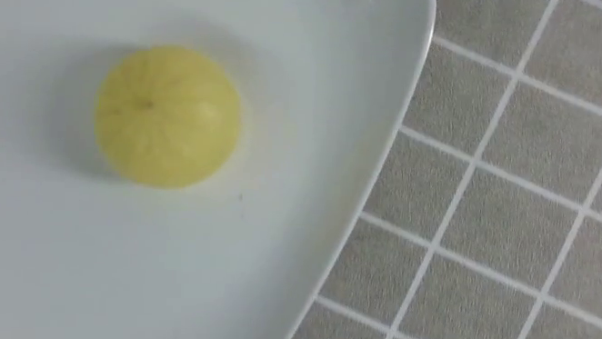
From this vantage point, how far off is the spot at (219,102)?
Estimated at 29.9 centimeters.
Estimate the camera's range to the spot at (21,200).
Its depth is about 34.1 centimeters.
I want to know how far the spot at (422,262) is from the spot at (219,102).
10.5 centimeters
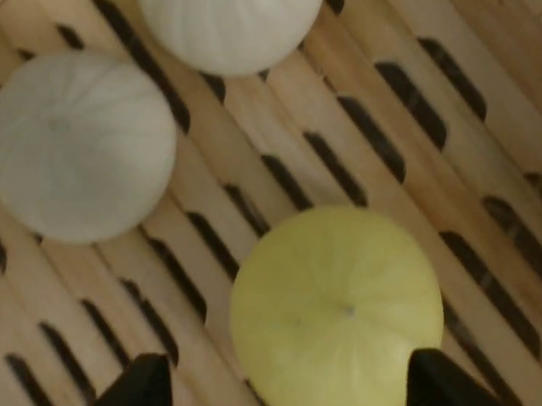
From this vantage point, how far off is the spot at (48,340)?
Estimated at 20.0 centimeters.
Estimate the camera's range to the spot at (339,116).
Its depth is about 19.8 centimeters.
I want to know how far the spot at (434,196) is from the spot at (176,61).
8.8 centimeters
